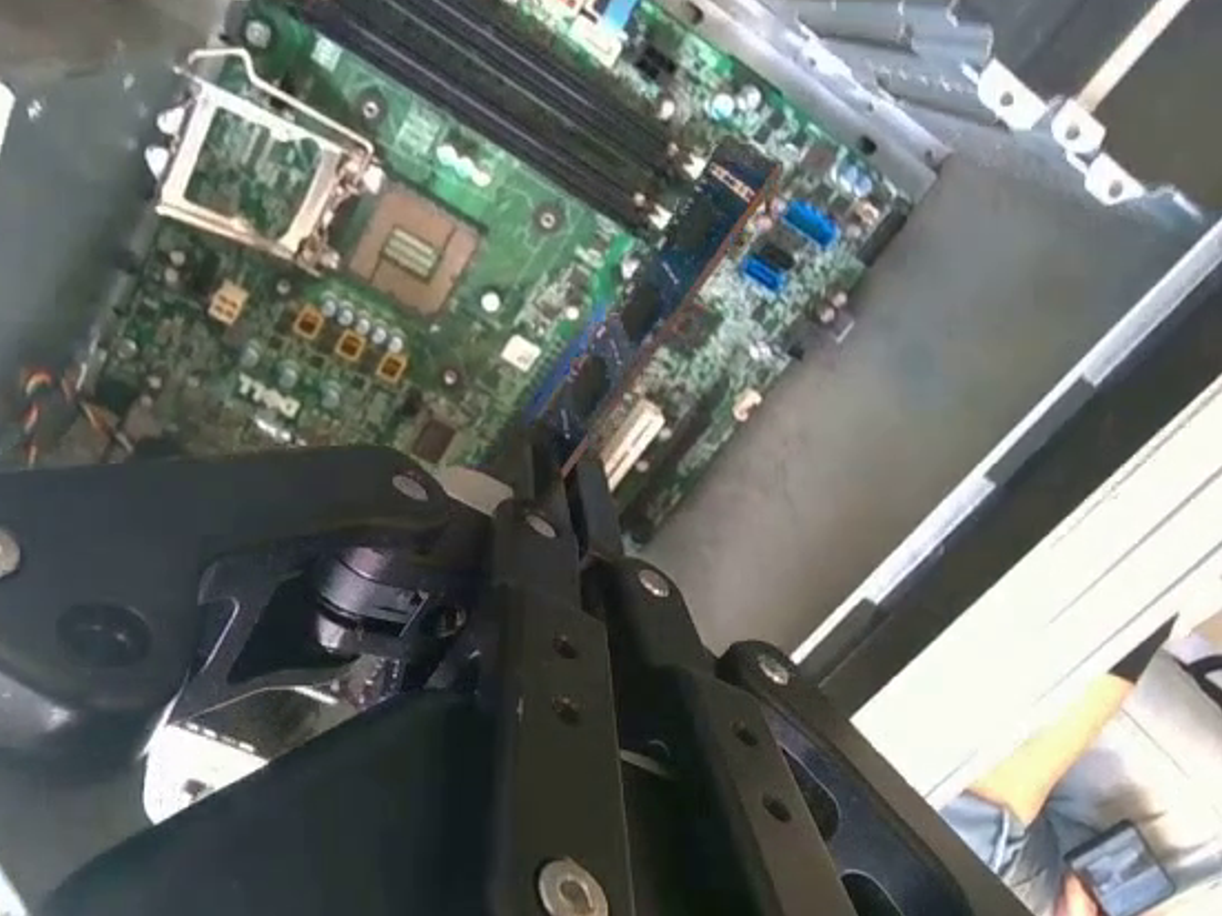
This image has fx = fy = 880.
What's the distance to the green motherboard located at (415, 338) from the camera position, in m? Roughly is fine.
0.35 meters
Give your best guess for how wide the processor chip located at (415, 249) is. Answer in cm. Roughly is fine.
4 centimeters
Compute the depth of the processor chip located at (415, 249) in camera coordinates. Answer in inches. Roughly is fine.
13 inches
